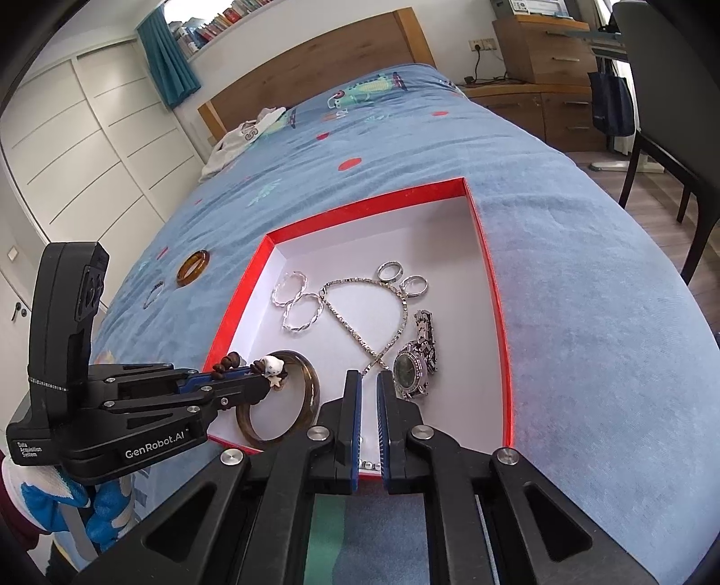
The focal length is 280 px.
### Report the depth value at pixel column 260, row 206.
Roughly 46.1 centimetres from the viewpoint.

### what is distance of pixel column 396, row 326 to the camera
Estimated at 18.5 centimetres.

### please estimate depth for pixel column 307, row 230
About 26.1 centimetres from the camera.

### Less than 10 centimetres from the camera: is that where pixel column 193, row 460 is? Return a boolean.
False

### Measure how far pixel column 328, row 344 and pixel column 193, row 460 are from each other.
approx 15.7 centimetres

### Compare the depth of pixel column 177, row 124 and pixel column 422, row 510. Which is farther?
Pixel column 177, row 124 is deeper.

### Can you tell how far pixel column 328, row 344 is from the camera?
Close to 20.0 centimetres.

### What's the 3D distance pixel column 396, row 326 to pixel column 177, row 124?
Looks like 241.7 centimetres.

